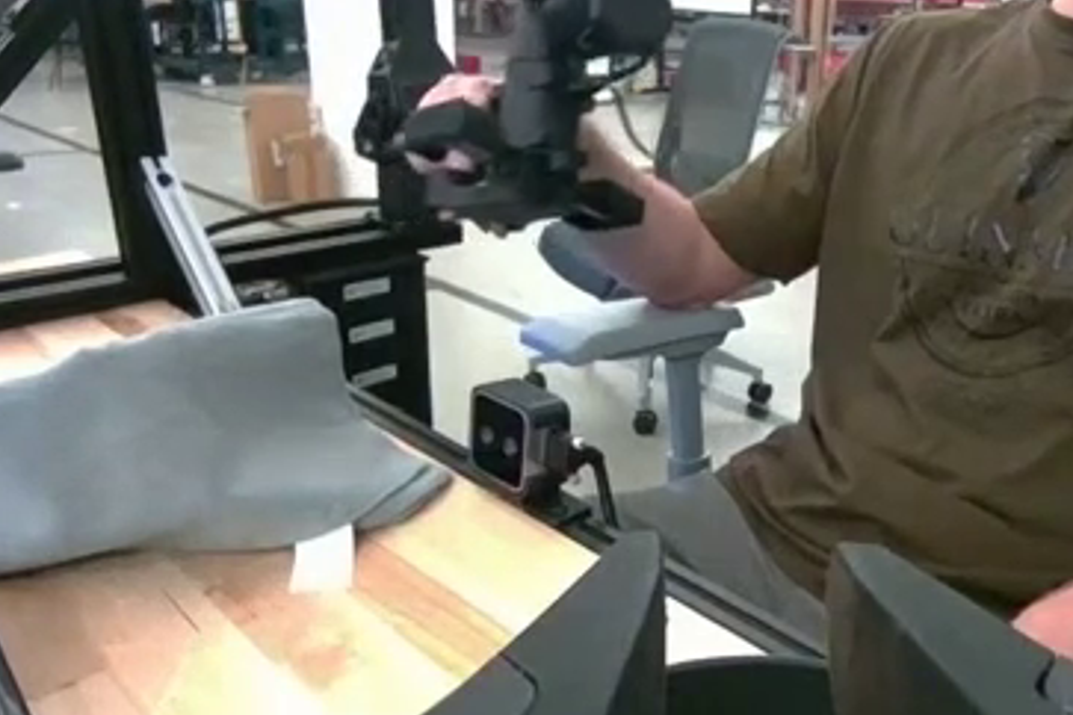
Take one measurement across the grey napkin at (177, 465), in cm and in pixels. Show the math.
True size ≈ 9.5 cm
Endpoints: (152, 336), (193, 548)
Apparent size = √((193 - 152)² + (548 - 336)²) = 216 px
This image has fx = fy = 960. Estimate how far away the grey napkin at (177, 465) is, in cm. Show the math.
Distance from the camera = focal length × true size / apparent size = 960 × 9.5 / 216 = 42.2 cm
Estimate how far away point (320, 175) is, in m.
3.456
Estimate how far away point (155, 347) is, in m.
0.412
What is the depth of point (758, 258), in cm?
75.6
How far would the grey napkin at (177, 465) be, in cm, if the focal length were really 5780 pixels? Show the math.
Distance from the camera = focal length × true size / apparent size = 5780 × 9.5 / 216 = 254.2 cm
